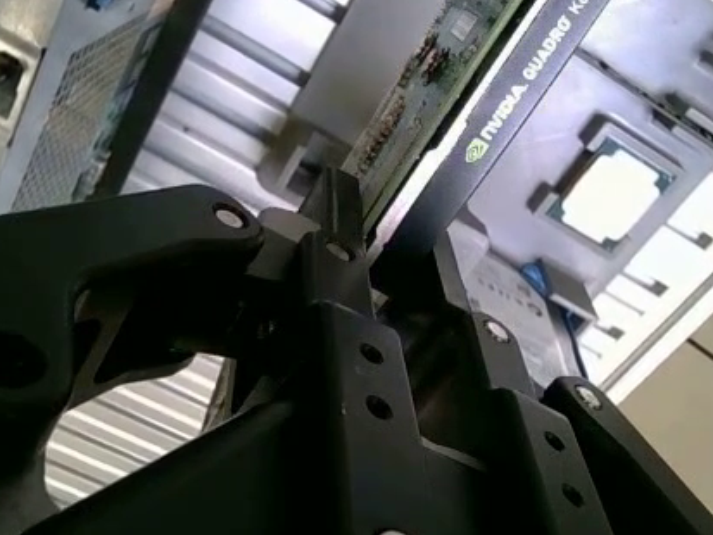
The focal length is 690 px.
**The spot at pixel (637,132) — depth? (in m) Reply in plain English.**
The spot at pixel (637,132) has a depth from the camera of 0.367 metres.

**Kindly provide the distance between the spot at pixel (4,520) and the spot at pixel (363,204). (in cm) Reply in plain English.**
The estimated distance from the spot at pixel (363,204) to the spot at pixel (4,520) is 9.5 centimetres.

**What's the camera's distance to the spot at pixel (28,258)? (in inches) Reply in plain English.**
From the lens, the spot at pixel (28,258) is about 3.1 inches away.

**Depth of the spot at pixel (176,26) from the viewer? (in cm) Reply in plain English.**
The spot at pixel (176,26) lies at roughly 33.5 centimetres from the camera.

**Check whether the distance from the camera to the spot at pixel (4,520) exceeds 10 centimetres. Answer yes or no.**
No

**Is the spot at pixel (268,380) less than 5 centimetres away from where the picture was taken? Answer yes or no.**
No

